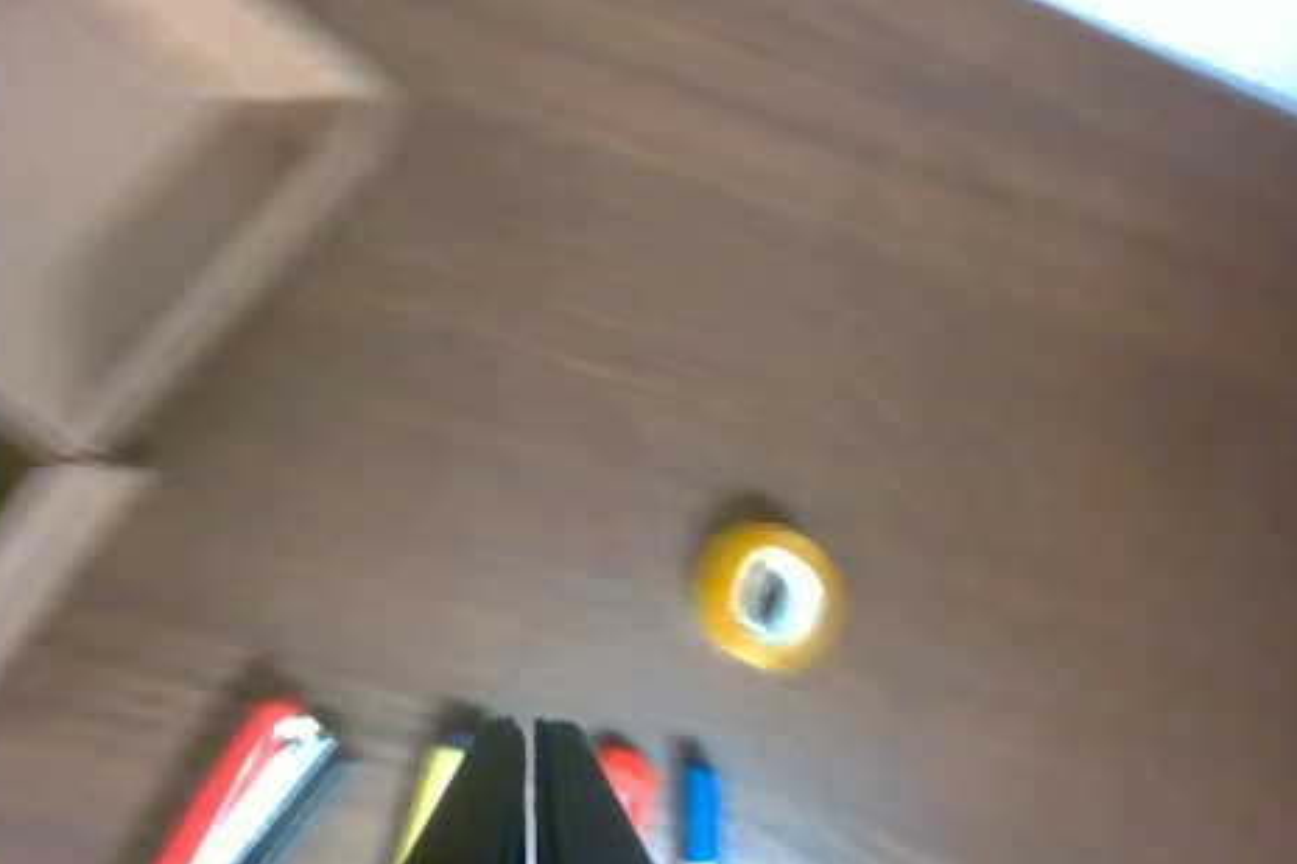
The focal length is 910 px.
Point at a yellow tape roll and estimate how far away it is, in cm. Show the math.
Location: (770, 577)
Opposite edges: (712, 542), (821, 651)
Size in the image = √((821 - 712)² + (651 - 542)²) = 154 px
Physical size ≈ 6.8 cm
Distance from the camera = focal length · physical size / size in the image = 910 · 6.8 / 154 = 40.2 cm
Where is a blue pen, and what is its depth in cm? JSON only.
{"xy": [700, 857], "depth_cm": 36.4}
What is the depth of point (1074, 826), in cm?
41.5
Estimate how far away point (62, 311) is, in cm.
33.7
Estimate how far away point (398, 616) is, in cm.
35.6
